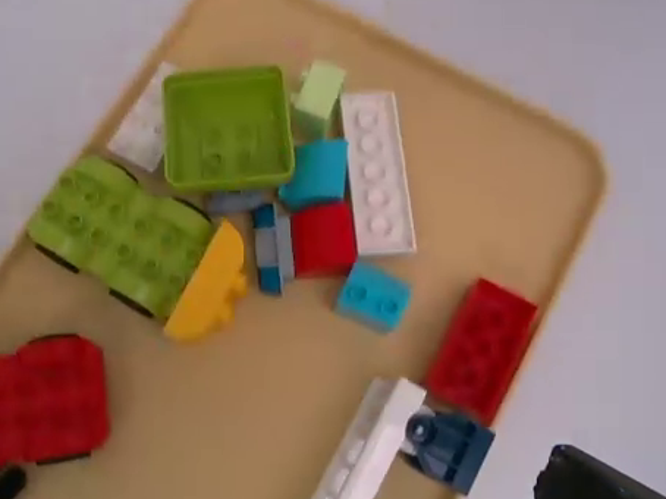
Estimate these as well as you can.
the yellow curved block seen at (219, 281) range from camera	28 centimetres
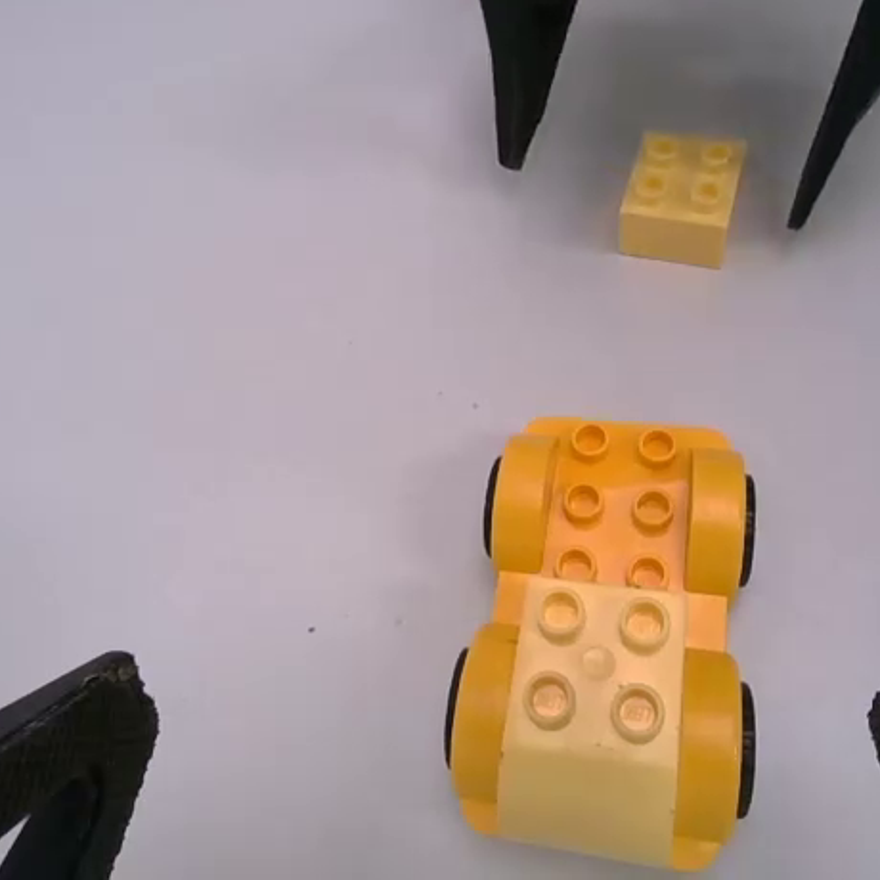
the pale yellow block seen at (594, 703) range from camera	14 centimetres
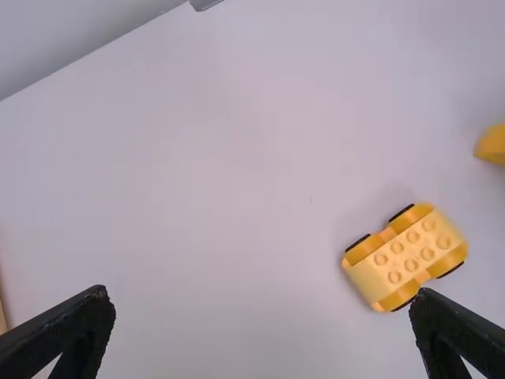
the yellow curved block seen at (490, 149) range from camera	28 centimetres
